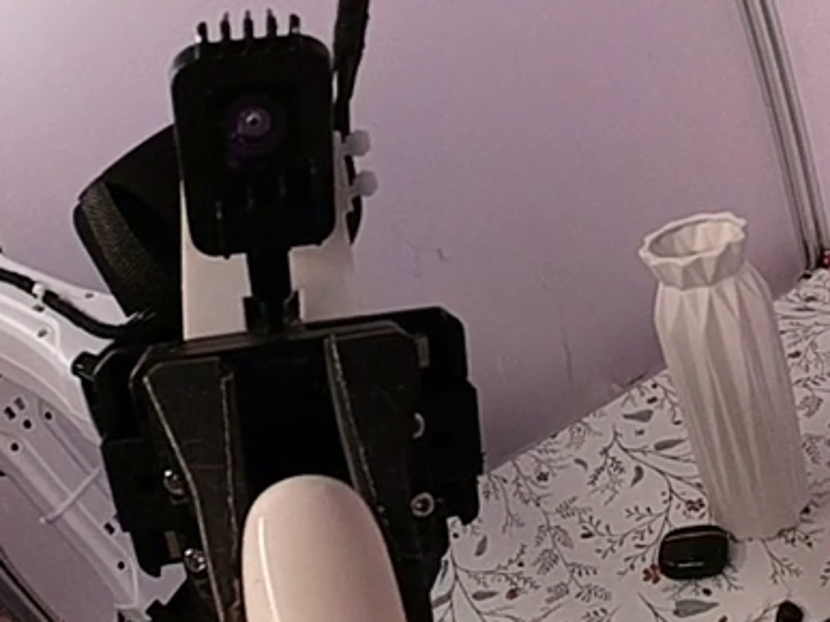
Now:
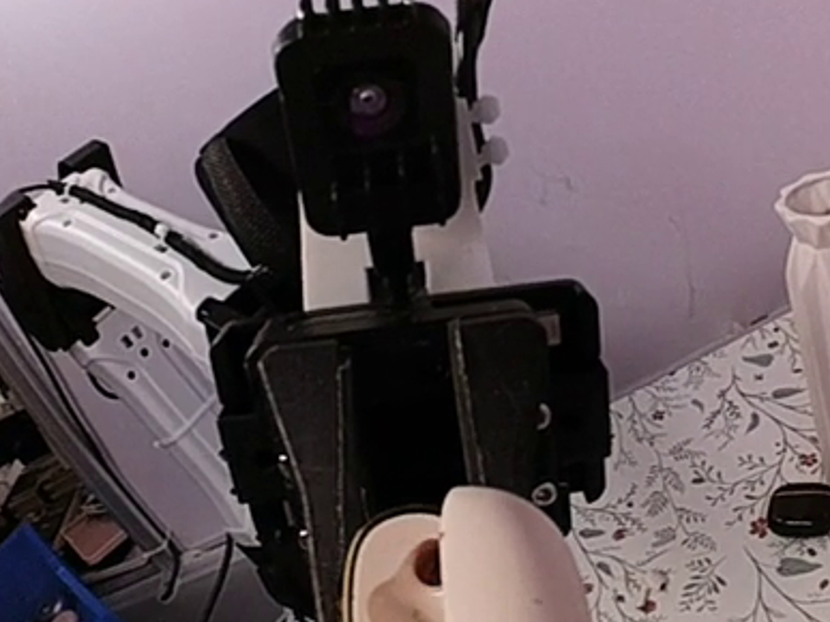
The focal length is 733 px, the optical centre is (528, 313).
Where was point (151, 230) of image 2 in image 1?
[29, 290]
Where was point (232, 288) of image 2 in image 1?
[107, 342]
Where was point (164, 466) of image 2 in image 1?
[51, 545]
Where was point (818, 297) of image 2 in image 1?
[687, 337]
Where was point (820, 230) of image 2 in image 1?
[684, 271]
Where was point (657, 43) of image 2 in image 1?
[523, 113]
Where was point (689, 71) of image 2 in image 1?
[555, 139]
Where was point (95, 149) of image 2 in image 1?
out of view
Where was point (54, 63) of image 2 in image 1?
out of view
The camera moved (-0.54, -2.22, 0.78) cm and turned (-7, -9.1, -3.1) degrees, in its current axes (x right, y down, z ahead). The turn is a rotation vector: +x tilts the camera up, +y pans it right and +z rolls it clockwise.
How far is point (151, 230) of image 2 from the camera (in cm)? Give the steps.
Same point in image 1: (29, 290)
Lens distortion: too large to triangulate
Depth by eye ≈ 35.3 cm
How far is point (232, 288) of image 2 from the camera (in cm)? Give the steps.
Same point in image 1: (107, 342)
Lens distortion: too large to triangulate
Depth by eye ≈ 32.2 cm
